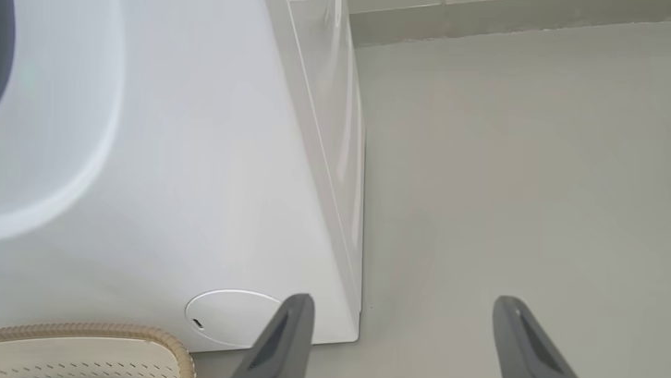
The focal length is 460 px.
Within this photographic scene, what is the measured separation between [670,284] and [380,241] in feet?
1.041

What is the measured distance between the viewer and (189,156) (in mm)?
298

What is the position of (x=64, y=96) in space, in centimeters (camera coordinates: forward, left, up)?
(29.8, 16.2, 5.4)

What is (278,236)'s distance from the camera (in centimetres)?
34.3

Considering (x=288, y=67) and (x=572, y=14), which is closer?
(x=288, y=67)

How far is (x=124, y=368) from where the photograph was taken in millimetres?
408

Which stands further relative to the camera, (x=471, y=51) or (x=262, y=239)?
(x=471, y=51)

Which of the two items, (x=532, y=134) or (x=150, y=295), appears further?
(x=532, y=134)

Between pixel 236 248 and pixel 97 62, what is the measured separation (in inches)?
5.90

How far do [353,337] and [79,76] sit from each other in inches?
12.06

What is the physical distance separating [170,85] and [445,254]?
0.356 meters

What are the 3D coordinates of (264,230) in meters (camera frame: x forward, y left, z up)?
(0.339, 0.051, -0.031)

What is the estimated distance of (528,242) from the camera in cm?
50.5

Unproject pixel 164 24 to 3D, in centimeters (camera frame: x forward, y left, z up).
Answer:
(24.4, 8.4, 8.0)

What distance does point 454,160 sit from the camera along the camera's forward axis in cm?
63.5

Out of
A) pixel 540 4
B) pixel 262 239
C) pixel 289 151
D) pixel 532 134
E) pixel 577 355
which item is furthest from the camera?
pixel 540 4

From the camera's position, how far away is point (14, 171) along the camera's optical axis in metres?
0.343

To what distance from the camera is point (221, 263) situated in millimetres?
369

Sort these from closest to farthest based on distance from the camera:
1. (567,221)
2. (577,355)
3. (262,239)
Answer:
(262,239)
(577,355)
(567,221)

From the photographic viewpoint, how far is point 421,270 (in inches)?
20.02

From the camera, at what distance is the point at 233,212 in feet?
1.080

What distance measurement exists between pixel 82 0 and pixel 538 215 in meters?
0.480

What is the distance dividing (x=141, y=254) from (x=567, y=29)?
0.816m
